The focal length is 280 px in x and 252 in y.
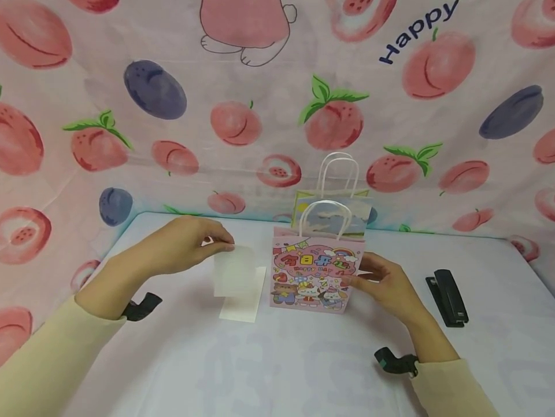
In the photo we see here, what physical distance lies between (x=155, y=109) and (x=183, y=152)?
0.105 metres

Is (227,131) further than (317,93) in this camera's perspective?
Yes

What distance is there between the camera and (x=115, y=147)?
59.9 centimetres

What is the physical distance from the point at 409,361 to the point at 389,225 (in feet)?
1.250

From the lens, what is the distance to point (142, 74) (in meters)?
0.459

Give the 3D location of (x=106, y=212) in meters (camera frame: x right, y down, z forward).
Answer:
(-0.394, 0.011, 0.657)

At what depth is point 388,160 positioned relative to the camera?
549mm

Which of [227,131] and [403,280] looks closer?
[403,280]

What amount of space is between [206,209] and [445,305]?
1.934ft

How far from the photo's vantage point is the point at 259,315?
1.767ft

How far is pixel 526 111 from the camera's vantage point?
458 mm

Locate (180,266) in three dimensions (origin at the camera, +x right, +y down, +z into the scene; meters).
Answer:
(-0.127, 0.085, 0.372)

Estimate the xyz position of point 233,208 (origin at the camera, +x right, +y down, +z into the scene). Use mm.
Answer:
(-112, 1, 722)

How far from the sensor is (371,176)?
58.4 centimetres

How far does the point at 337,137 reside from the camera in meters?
0.526

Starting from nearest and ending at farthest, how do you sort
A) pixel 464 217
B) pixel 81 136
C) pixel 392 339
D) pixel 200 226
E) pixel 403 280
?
pixel 200 226, pixel 403 280, pixel 392 339, pixel 81 136, pixel 464 217

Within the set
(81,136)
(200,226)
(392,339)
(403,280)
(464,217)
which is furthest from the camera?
(464,217)

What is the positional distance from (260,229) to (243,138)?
0.246 m

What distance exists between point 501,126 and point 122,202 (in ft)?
2.720

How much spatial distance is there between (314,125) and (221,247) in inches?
11.48

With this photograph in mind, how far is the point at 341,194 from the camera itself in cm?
53.1

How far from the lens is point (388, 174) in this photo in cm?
56.8

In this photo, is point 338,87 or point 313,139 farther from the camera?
point 313,139
